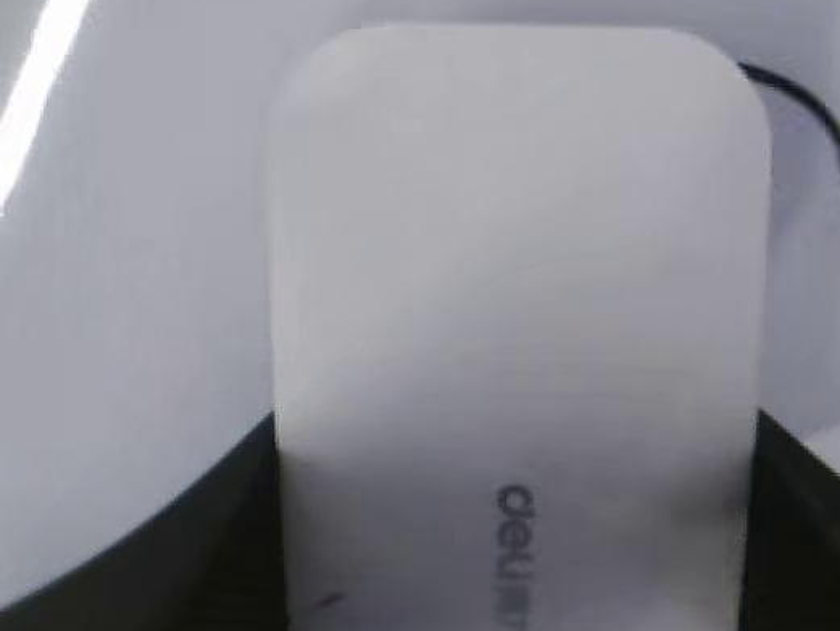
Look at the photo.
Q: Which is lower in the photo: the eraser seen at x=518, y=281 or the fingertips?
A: the fingertips
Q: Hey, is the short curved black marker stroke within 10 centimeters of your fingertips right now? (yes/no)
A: yes
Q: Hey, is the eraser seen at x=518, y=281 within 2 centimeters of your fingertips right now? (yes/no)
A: no
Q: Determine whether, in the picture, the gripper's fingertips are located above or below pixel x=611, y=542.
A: above
